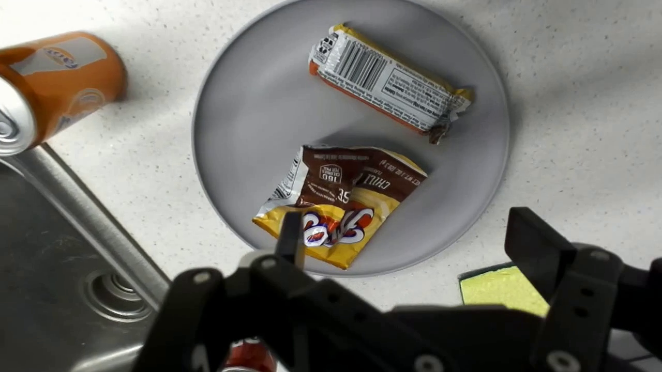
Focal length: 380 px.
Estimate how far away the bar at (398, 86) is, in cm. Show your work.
Physical size ~ 12.5 cm
Edge pixels: (319, 41), (455, 119)
Size in pixels = sqrt((455 - 319)**2 + (119 - 41)**2) = 157 px
Distance from the camera = focal length * physical size / size in pixels = 380 * 12.5 / 157 = 30.3 cm
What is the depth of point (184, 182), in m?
0.352
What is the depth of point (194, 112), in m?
0.299
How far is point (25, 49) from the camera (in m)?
0.230
